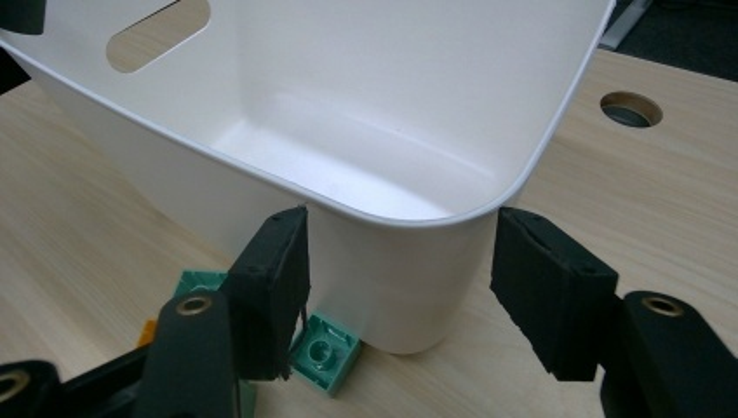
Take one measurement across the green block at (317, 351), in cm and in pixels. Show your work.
True size: about 3.1 cm
Opposite edges: (301, 341), (349, 370)
Apparent size = sqrt((349 - 301)^2 + (370 - 341)^2) = 56 px
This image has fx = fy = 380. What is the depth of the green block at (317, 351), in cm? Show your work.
Depth = focal length * true size / apparent size = 380 * 3.1 / 56 = 21.0 cm
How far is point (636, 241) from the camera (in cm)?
25.3
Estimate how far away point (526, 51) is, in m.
0.23
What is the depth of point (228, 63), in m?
0.32
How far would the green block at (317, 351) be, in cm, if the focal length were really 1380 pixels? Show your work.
Depth = focal length * true size / apparent size = 1380 * 3.1 / 56 = 76.4 cm
